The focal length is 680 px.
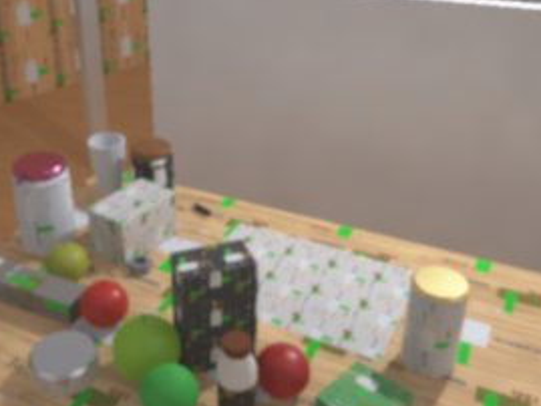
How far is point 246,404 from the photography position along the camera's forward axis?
0.743 metres

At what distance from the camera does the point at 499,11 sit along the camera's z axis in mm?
1104

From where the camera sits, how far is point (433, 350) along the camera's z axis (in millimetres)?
839

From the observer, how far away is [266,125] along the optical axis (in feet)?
4.476

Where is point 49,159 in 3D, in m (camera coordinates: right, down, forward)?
(-0.339, -0.065, 1.007)

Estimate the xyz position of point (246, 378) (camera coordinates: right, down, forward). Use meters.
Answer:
(-0.027, 0.183, 0.725)

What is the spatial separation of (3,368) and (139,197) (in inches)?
13.13

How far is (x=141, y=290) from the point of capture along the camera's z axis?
98.3cm

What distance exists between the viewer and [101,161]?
46.09 inches

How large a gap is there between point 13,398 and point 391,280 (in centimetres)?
54.8

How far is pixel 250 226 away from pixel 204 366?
1.125ft

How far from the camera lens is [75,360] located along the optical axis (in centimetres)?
80.5

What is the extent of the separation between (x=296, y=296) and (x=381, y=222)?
0.429 meters

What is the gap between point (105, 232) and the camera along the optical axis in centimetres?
101.8

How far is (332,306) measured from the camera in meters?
0.973

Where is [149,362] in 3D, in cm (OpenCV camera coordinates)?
(-14.0, 18.4, 78.6)

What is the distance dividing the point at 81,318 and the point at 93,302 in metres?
0.064
